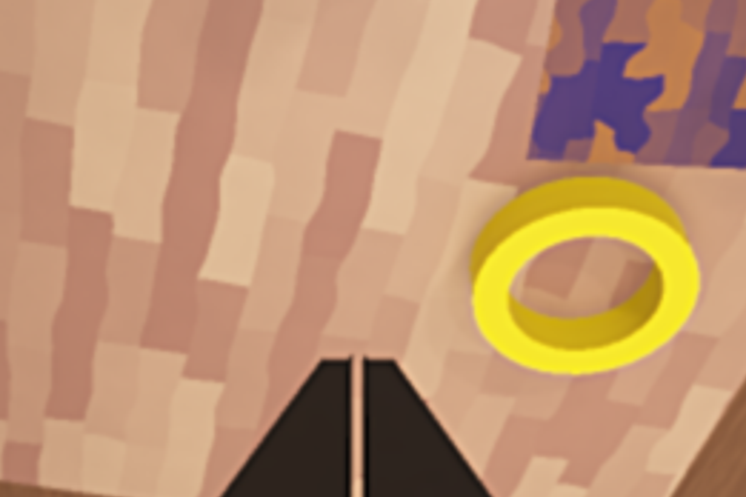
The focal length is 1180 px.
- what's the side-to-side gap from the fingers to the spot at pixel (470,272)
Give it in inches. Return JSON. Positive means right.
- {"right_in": 2.2}
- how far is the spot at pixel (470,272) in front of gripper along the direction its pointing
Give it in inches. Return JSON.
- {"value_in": 13.8}
